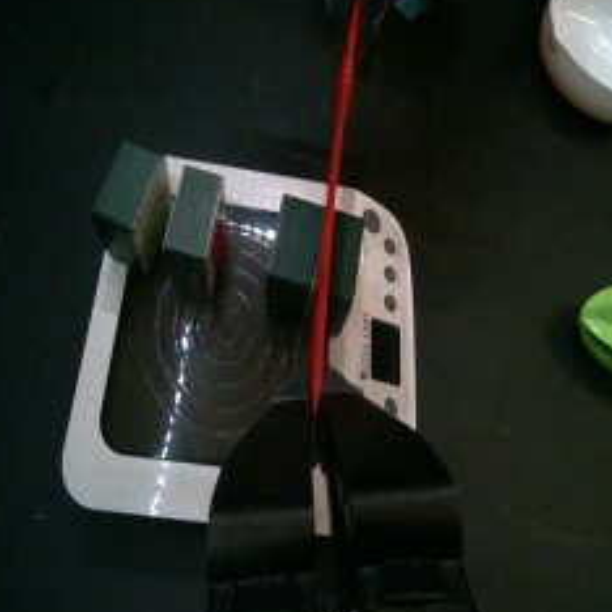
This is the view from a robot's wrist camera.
<question>Give me the depth of the white board @ 215,375. Use cm.</question>
<answer>22.4</answer>
<question>Distance from camera to point 142,179: does it exceed 40 centimetres? True or false?</question>
<answer>false</answer>
<question>Depth reading at point 472,239 in cm?</question>
<answer>29.5</answer>
<question>Tell me which of point 19,69 and point 605,587 is more distant from the lens.</question>
<answer>point 19,69</answer>
<question>distance from camera to point 221,330 in cm?</question>
<answer>23.2</answer>
<question>In the actual world, point 605,587 is how far from point 19,69 in cm?</question>
<answer>44.6</answer>
